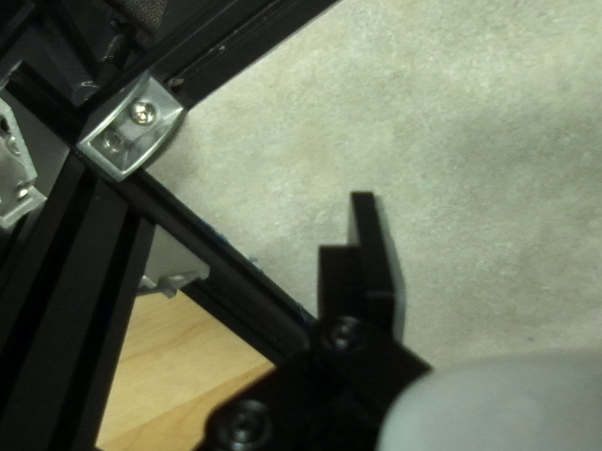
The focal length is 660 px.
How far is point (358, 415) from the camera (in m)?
0.100
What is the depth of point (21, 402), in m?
0.157
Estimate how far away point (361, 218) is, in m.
0.132
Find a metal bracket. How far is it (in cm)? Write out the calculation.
Pixel: (132, 122)
Endpoints: (94, 163), (167, 90)
Size in pixels = √((167 − 94)² + (163 − 90)²) = 103 px
Actual size ≈ 3.5 cm
Depth = focal length × actual size / size in pixels = 660 × 3.5 / 103 = 22.4 cm
